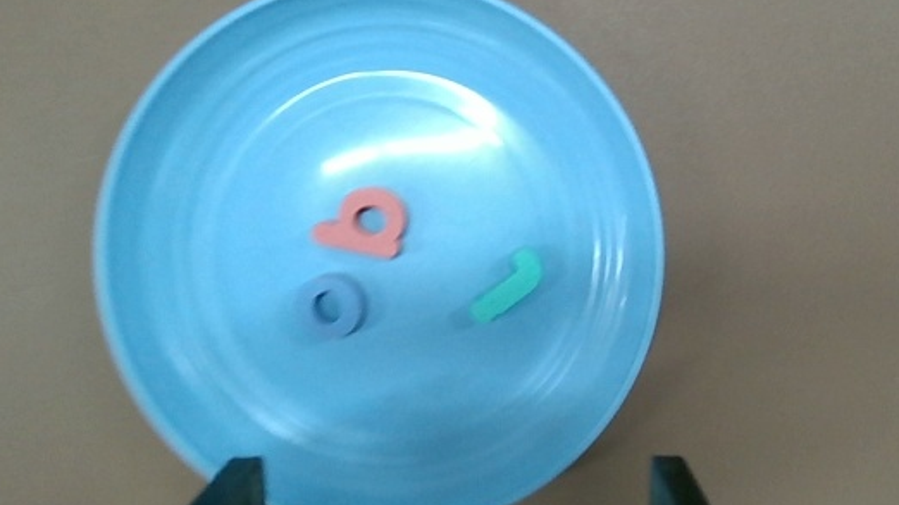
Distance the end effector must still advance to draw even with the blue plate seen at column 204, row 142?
About 85 mm along the axis.

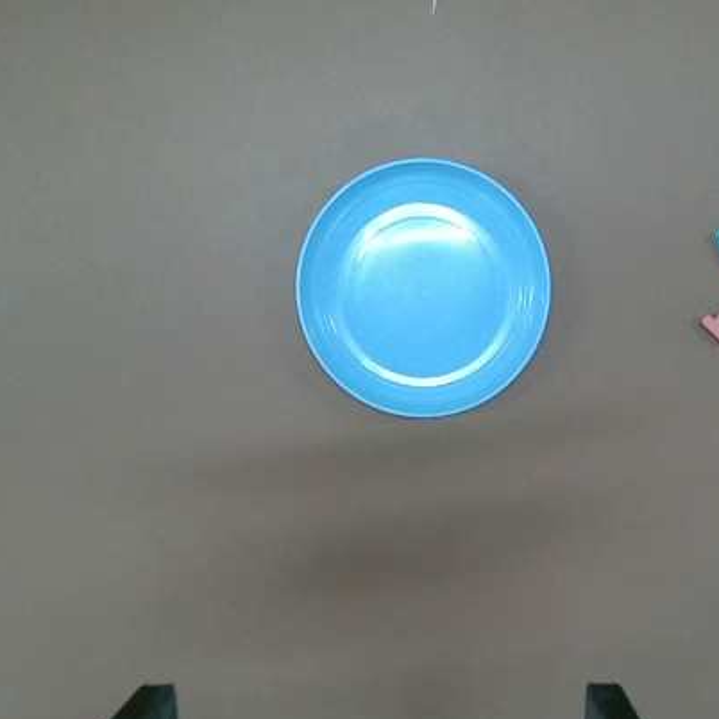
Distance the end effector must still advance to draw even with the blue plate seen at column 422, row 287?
About 408 mm along the axis.

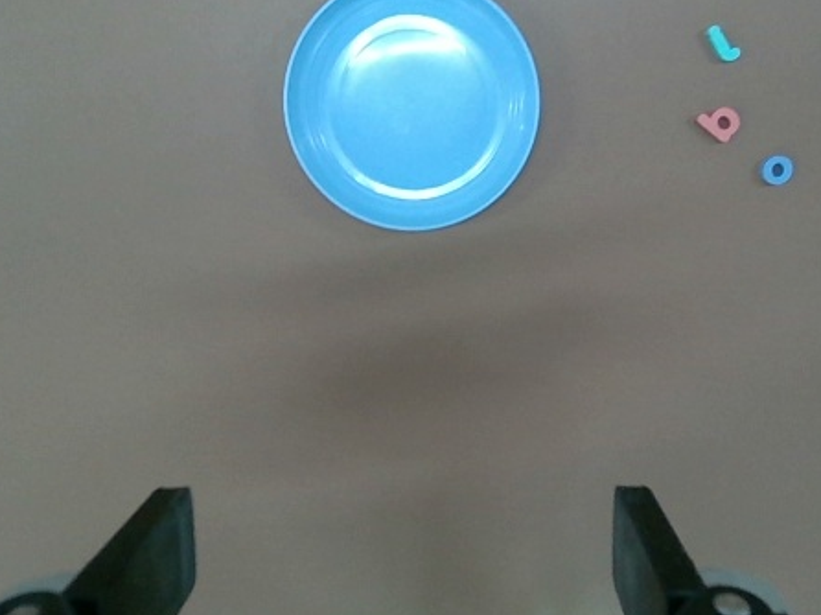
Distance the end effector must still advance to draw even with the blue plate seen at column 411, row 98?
About 419 mm along the axis.

